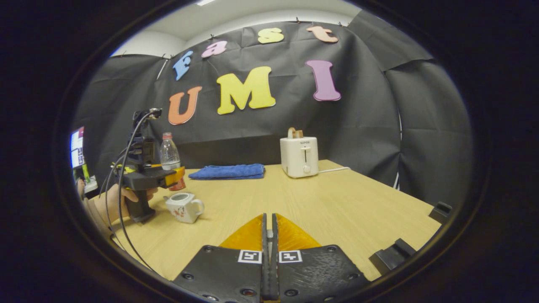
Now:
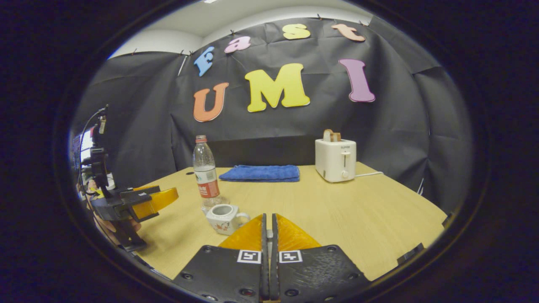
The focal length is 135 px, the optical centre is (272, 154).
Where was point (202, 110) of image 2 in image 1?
[176, 113]
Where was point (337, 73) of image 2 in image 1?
[304, 74]
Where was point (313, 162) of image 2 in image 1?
[279, 161]
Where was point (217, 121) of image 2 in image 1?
[189, 124]
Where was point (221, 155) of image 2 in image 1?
[192, 156]
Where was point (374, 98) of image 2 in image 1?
[340, 96]
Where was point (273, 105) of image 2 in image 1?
[241, 107]
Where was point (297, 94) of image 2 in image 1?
[264, 96]
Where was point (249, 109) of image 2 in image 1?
[219, 112]
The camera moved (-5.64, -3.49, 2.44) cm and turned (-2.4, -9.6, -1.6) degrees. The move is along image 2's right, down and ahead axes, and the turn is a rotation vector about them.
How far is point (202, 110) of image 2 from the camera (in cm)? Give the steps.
In image 1: (176, 113)
Lens distortion: too large to triangulate
Depth ≈ 85.8 cm
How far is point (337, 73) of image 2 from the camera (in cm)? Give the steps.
In image 1: (304, 74)
Lens distortion: too large to triangulate
Depth ≈ 53.5 cm
